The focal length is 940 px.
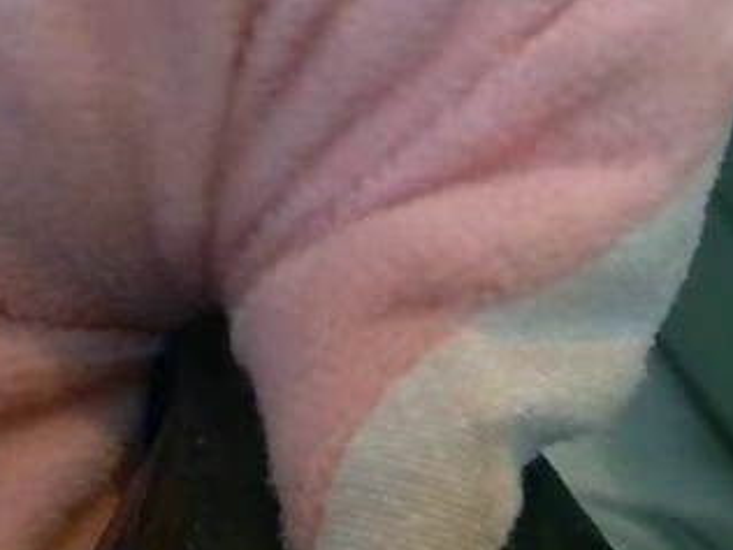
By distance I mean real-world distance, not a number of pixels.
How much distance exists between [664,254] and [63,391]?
51 mm

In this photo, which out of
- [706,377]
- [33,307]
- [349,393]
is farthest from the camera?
[706,377]

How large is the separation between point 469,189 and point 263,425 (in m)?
0.022

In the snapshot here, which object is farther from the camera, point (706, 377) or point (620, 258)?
point (706, 377)

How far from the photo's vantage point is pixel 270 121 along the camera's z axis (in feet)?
0.241

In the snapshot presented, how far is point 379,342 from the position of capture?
0.203ft

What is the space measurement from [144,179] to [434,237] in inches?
1.03

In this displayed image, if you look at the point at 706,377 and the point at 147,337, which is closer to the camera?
the point at 147,337

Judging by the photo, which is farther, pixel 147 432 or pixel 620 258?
pixel 147 432

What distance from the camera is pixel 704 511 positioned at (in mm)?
874

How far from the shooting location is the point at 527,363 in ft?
0.209

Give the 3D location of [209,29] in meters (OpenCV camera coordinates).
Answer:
(-0.012, -0.019, 0.072)

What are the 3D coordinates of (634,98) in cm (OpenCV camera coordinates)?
(1.9, -1.3, 7.1)

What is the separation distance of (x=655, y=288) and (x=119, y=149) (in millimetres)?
42

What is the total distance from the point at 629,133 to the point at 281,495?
3.6cm

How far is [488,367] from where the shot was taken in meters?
0.062

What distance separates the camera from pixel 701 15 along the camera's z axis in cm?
7.4

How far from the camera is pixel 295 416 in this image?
63 mm

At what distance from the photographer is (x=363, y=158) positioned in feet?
0.234

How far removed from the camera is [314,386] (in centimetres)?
6.3

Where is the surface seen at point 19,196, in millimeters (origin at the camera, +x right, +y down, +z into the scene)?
(-29, -6, 76)

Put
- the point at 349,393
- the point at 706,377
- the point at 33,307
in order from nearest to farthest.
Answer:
the point at 349,393, the point at 33,307, the point at 706,377
